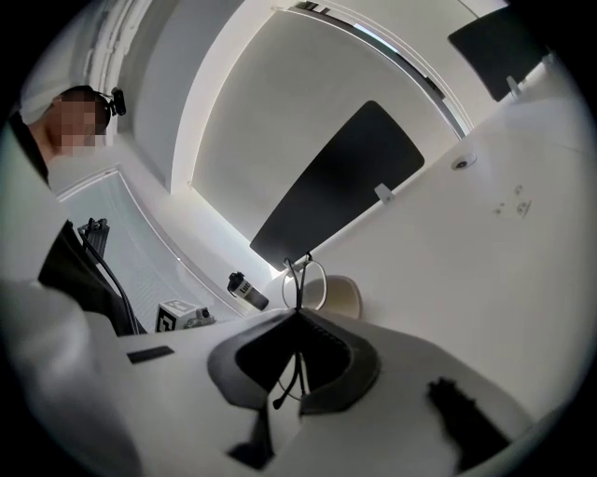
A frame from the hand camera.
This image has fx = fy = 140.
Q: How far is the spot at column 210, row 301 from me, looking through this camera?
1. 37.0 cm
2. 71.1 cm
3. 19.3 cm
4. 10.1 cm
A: 2. 71.1 cm
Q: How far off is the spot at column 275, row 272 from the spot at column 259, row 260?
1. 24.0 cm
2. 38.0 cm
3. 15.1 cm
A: 3. 15.1 cm
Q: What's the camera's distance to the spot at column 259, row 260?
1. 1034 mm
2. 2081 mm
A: 1. 1034 mm
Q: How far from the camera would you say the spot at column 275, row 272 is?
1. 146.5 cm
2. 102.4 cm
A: 2. 102.4 cm
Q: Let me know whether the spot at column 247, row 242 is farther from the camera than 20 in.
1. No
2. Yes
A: 2. Yes
